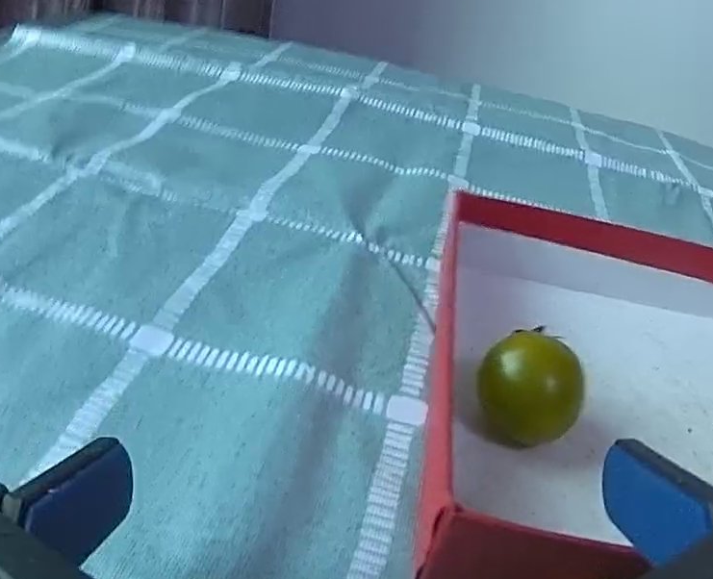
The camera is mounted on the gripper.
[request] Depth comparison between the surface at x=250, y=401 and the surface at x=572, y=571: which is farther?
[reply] The surface at x=250, y=401
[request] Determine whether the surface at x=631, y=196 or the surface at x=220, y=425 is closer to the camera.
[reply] The surface at x=220, y=425
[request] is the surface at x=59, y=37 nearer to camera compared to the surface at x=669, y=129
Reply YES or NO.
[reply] YES
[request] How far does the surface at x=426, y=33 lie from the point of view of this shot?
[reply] About 1.222 metres
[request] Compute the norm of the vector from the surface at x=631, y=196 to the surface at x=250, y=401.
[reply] About 0.337 metres
